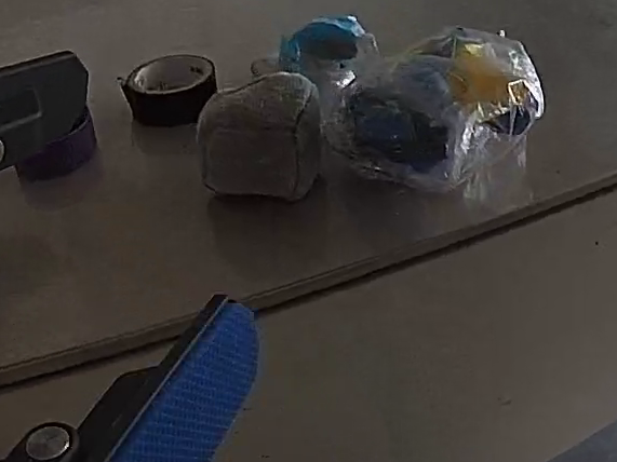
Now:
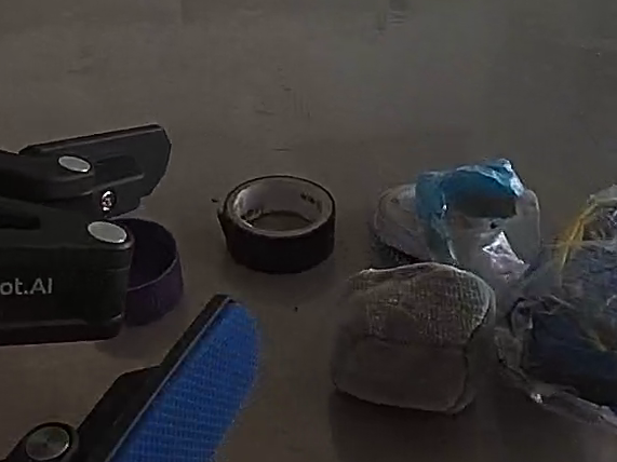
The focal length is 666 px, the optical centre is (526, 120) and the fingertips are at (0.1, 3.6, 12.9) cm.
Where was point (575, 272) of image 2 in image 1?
[387, 70]
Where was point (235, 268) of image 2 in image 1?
[141, 131]
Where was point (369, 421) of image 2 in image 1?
[244, 220]
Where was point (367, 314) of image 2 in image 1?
[214, 110]
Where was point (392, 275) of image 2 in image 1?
[241, 88]
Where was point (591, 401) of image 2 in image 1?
[398, 162]
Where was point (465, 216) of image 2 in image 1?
[317, 59]
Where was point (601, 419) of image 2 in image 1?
[408, 178]
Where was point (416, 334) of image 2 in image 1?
[251, 119]
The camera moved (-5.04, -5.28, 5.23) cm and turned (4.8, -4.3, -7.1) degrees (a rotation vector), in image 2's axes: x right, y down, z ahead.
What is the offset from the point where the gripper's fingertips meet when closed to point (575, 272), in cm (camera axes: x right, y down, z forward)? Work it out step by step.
Match in image 1: (387, 70)
Lens distortion: small
Without the rotation = (387, 70) rotated by (-4.8, 4.3, 7.1) degrees = (442, 113)
Disparity in y = 113 - 272 = -159 px
Pixels from centre = 113 - 120 = -7 px
Depth = (focal length * move down - pixels from centre * move ahead) / disparity = (666 * (-5.28) - (-7) * 5.23) / (-159) = (-3516.48 - (-36.61)) / (-159) = -3479.87 / (-159) = 21.9 cm
Right of the camera = (x - centre x) * depth / focal length = (575 - 526) * 21.9 / 666 = 1.6 cm
Down from the camera = (y - centre y) * depth / focal length = (272 - 120) * 21.9 / 666 = 5.0 cm
Offset = (right, down, depth) - fingertips = (1.6, 5.0, 21.9) - (0.1, 3.6, 12.9) = (1.5, 1.4, 9.0) cm
Between the fingers? no
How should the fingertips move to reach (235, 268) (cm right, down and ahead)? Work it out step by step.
Match in image 1: (141, 131)
Lens distortion: too large to triangulate
Depth ≈ 24.3 cm
Right of the camera ≈ -11.6 cm
Down from the camera ≈ 5.9 cm
Offset = (right, down, depth) - fingertips = (-11.6, 5.9, 24.3) - (0.1, 3.6, 12.9) = (-11.7, 2.3, 11.4) cm
Between the fingers? no
